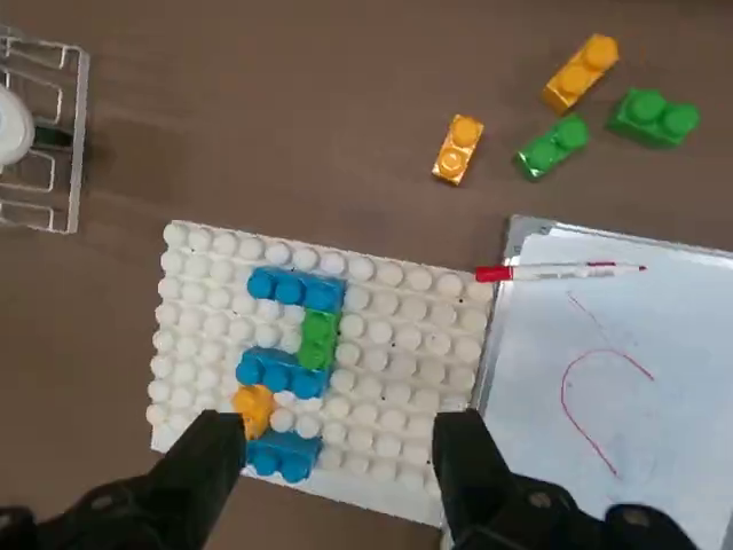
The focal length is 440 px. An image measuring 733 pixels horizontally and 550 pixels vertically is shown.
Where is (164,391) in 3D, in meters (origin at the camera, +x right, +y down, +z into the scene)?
(-0.247, 0.134, 0.529)

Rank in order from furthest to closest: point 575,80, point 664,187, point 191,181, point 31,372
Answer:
point 31,372 > point 191,181 > point 664,187 > point 575,80

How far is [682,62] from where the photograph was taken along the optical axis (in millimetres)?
434

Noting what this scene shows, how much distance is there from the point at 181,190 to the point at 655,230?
1.756 feet

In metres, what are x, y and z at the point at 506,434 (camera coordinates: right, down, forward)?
(0.148, 0.168, 0.477)

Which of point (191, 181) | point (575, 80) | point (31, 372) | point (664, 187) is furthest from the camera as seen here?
point (31, 372)

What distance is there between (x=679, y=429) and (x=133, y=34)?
754 millimetres

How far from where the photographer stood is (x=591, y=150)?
456 mm

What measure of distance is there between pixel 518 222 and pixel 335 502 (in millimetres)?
391

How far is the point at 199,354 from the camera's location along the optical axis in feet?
1.722

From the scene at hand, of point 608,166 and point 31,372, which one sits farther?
point 31,372

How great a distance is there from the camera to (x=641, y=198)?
45.3 cm

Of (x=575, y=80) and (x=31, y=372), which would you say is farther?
(x=31, y=372)

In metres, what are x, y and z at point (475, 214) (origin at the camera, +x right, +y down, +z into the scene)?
(0.115, -0.071, 0.483)

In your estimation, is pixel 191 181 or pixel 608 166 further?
pixel 191 181

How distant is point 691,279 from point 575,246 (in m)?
0.114

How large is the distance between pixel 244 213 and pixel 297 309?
138mm

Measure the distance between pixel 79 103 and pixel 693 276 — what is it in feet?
2.355

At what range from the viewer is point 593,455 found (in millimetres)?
465

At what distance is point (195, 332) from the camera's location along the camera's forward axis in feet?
1.721

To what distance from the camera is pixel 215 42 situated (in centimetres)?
51.2

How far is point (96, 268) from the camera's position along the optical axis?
0.570m

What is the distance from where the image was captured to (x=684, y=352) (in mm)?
439
